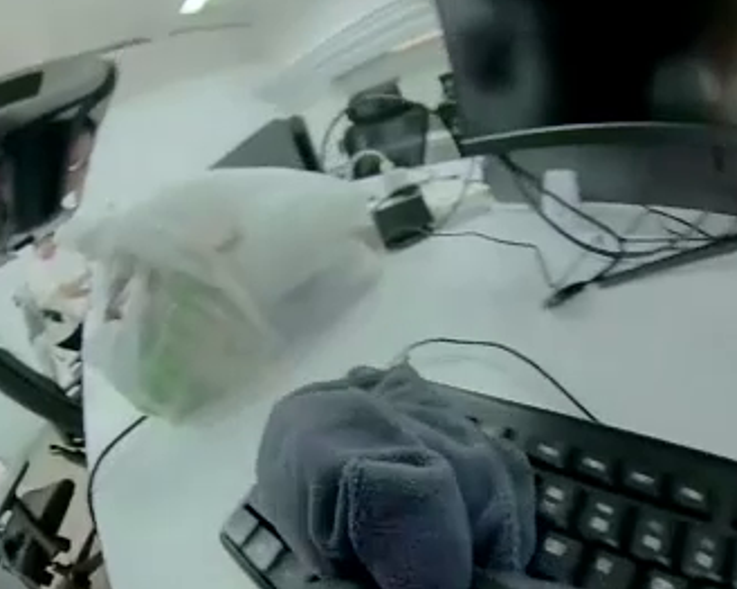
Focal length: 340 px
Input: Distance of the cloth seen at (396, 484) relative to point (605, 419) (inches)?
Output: Around 5.1 inches, point to point.
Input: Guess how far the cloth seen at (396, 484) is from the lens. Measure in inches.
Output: 3.0 inches or so.
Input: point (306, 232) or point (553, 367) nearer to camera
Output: point (553, 367)
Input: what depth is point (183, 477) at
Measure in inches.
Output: About 9.0 inches from the camera.
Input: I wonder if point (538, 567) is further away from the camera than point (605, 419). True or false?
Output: false
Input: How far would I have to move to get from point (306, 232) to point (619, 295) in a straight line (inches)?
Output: I'd say 10.9 inches.
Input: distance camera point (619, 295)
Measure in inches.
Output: About 8.7 inches from the camera.
